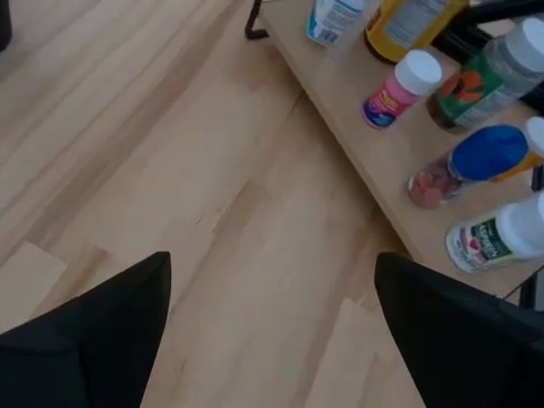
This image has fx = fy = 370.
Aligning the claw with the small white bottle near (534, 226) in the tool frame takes 22 cm right and 6 cm down.
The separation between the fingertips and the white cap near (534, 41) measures 38 cm.
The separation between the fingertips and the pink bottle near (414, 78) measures 30 cm.
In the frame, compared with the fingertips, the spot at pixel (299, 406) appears lower.
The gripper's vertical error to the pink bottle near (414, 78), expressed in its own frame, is 5 cm up.
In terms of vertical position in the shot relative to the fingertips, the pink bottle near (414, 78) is further up.
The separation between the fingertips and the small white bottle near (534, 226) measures 28 cm.
